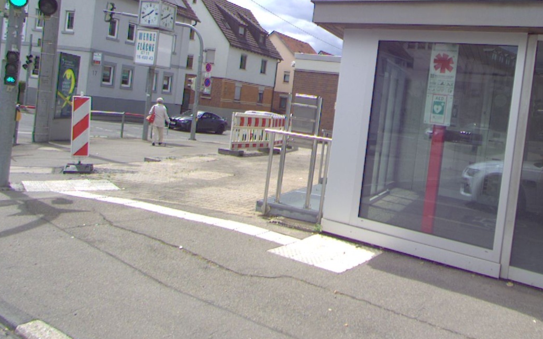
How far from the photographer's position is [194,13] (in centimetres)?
4986

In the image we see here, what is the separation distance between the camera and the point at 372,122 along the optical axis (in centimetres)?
563

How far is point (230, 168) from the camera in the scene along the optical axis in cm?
1182

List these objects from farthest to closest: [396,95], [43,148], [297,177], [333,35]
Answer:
[43,148], [297,177], [396,95], [333,35]

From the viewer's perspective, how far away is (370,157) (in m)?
5.64

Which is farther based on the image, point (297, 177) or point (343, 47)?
point (297, 177)

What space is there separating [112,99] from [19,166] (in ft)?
93.9

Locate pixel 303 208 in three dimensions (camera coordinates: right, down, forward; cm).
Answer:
(43, 48, 675)

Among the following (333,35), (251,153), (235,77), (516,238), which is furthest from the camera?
(235,77)

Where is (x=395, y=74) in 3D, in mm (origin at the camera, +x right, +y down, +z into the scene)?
(2312, -1712, 9333)

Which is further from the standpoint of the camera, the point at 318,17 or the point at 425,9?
the point at 318,17

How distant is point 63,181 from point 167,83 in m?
36.3

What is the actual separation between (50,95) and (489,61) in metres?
13.5

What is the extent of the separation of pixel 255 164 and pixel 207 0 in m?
40.3

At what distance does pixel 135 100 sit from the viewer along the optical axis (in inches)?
1562

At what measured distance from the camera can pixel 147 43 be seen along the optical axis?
20461mm

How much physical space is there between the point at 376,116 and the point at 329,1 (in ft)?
4.33

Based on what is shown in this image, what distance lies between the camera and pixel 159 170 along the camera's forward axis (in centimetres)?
1081

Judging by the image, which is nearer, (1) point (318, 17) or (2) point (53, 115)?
(1) point (318, 17)

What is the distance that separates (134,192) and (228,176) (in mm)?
2489

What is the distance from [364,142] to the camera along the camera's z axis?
566 cm

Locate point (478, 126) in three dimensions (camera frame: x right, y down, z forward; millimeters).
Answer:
(2033, -402, 4833)

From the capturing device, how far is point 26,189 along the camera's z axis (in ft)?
26.3
